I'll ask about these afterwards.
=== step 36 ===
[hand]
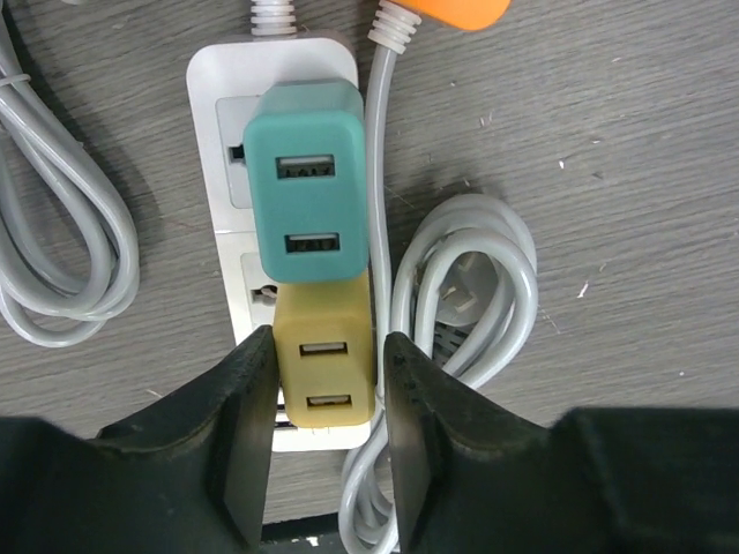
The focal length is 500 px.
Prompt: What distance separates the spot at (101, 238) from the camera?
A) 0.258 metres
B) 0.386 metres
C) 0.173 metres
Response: C) 0.173 metres

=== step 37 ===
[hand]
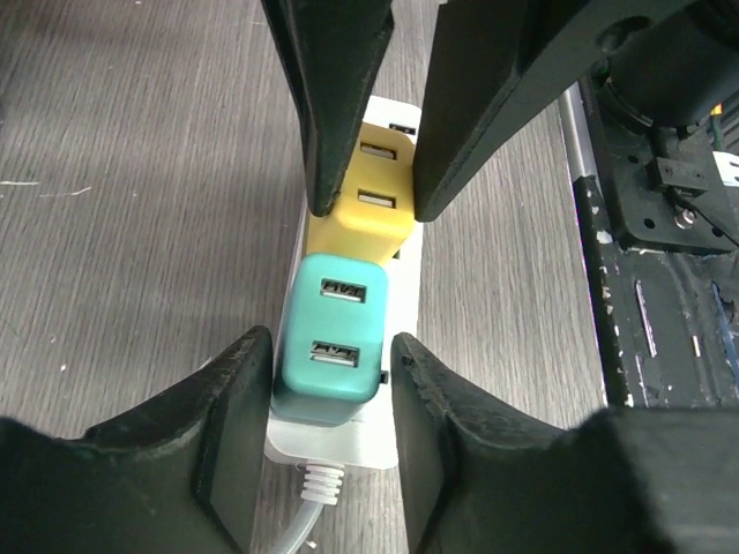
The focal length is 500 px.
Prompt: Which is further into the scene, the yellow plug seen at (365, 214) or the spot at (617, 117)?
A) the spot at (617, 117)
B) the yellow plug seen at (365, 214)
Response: A) the spot at (617, 117)

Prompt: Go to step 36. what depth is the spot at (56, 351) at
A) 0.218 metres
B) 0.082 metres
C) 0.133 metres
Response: A) 0.218 metres

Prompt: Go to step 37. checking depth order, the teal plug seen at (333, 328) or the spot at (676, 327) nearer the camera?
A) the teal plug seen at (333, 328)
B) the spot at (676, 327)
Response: A) the teal plug seen at (333, 328)

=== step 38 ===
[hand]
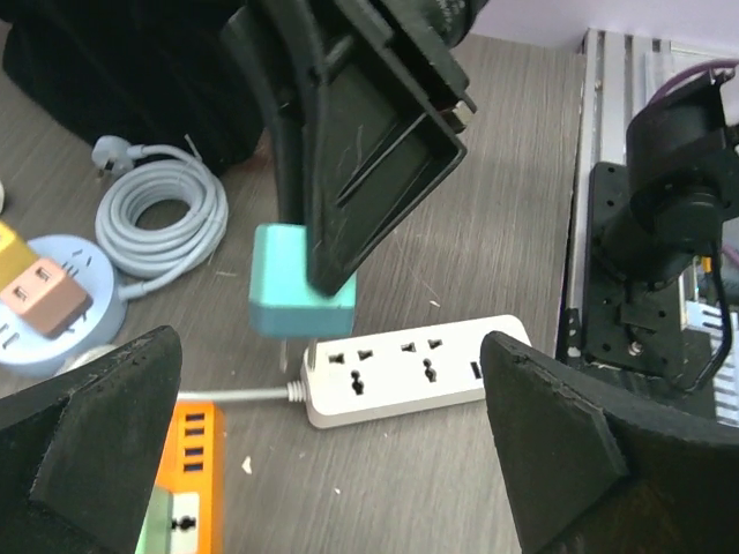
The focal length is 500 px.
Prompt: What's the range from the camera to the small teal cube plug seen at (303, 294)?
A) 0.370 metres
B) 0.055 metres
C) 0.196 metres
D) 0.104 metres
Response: C) 0.196 metres

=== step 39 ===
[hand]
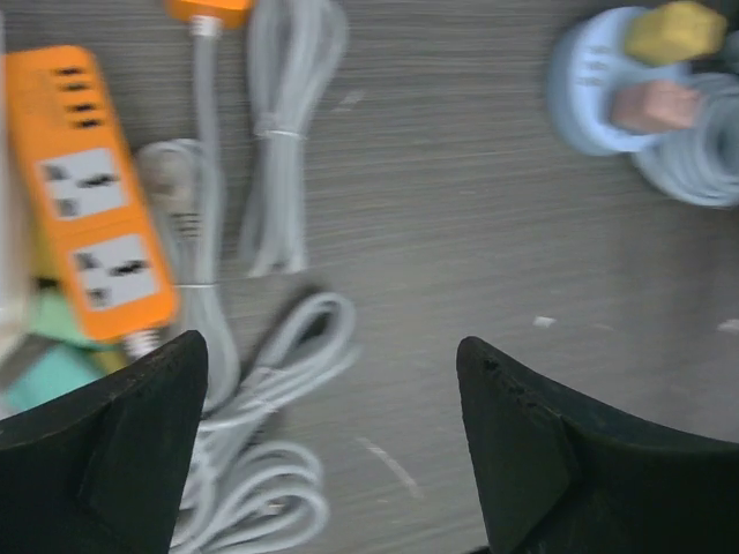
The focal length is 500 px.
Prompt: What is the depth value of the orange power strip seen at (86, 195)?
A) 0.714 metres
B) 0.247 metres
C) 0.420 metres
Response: B) 0.247 metres

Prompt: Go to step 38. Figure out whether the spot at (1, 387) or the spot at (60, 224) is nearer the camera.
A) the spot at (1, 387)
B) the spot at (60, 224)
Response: A) the spot at (1, 387)

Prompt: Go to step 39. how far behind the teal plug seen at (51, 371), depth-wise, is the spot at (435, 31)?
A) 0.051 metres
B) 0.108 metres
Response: B) 0.108 metres

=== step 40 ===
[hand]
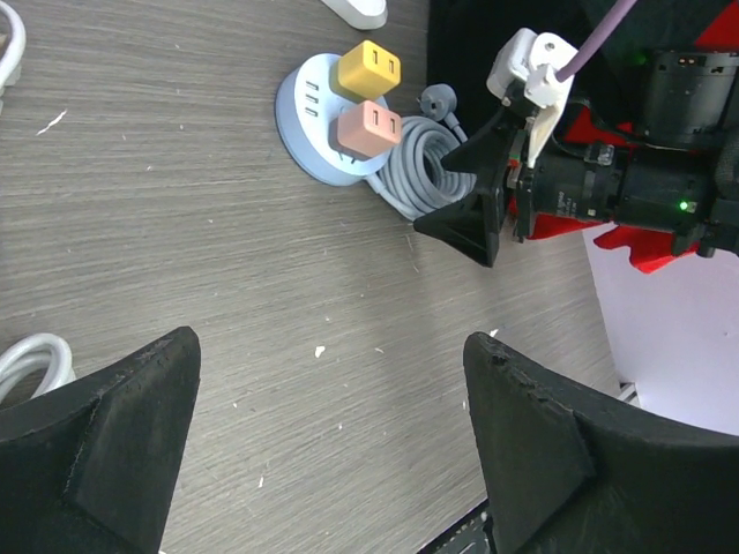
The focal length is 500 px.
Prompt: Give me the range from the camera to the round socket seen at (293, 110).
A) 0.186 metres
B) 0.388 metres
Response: B) 0.388 metres

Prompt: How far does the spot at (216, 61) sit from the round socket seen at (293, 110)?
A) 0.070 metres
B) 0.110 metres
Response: A) 0.070 metres

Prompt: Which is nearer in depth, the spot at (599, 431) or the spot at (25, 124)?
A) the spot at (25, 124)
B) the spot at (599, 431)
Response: B) the spot at (599, 431)

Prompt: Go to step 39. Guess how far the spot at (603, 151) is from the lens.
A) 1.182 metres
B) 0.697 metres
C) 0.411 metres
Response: C) 0.411 metres

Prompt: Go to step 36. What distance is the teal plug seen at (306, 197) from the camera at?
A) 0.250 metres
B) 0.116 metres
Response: B) 0.116 metres

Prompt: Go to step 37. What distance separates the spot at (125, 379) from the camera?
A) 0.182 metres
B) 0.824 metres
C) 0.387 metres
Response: A) 0.182 metres

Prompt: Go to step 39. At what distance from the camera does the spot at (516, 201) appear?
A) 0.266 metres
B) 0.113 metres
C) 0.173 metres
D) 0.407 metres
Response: D) 0.407 metres

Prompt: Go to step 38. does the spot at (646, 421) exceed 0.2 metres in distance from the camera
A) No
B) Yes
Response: A) No

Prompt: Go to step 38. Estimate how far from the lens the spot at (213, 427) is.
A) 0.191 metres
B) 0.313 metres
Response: B) 0.313 metres

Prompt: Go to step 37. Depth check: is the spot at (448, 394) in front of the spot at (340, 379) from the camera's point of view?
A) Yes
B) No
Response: A) Yes

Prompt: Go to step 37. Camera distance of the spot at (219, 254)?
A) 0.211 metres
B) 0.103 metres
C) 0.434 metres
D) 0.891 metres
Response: A) 0.211 metres

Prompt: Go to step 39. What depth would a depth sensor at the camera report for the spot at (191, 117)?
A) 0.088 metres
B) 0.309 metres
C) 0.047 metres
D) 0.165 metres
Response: B) 0.309 metres

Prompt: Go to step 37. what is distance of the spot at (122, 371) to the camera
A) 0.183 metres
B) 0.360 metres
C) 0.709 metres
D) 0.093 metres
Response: A) 0.183 metres

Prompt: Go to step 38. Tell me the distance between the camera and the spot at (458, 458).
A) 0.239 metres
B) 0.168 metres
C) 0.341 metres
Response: C) 0.341 metres

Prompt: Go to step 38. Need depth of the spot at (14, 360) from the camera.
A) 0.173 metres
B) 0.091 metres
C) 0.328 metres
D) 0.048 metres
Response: C) 0.328 metres

